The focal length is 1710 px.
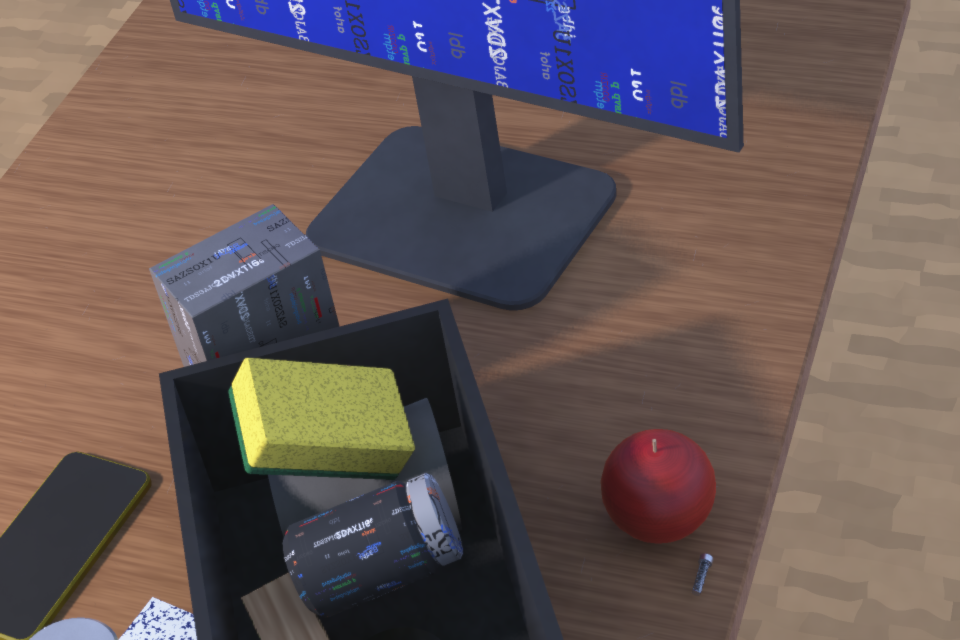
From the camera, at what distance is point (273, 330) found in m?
1.167

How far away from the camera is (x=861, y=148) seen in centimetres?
139.9

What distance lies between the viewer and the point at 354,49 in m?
1.322

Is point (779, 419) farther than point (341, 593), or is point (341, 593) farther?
point (779, 419)

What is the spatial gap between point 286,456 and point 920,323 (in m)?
1.532

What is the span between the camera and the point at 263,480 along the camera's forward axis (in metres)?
1.216

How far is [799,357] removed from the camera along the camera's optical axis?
4.069ft

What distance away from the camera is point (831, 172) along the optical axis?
4.536 feet

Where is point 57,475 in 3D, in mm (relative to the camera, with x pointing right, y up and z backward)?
(-307, -113, -1239)

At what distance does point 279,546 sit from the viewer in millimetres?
1171

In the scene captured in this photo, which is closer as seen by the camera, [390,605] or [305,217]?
[390,605]

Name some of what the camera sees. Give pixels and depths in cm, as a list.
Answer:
- bolt [702,573]: 110.5 cm
- monitor [464,182]: 137.9 cm

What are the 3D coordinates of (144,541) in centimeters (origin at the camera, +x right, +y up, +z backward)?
(-23.5, -15.5, -119.4)

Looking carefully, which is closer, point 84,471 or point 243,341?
point 243,341

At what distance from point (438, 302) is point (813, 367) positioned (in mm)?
1297

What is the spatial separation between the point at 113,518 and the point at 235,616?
0.432 feet

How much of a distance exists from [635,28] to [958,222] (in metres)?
1.488

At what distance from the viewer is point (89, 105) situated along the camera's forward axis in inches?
62.38
